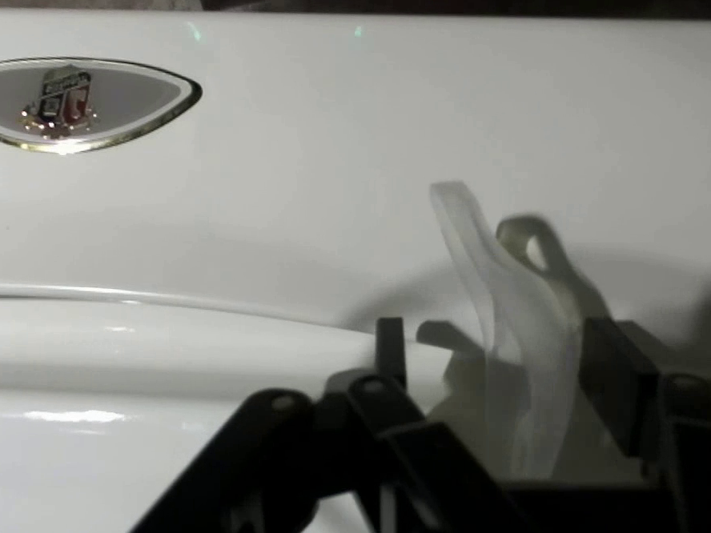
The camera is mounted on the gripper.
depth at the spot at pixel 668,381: 12.2 cm
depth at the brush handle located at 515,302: 18.6 cm
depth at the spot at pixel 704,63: 20.1 cm
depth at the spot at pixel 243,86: 21.3 cm
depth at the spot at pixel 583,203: 19.5 cm
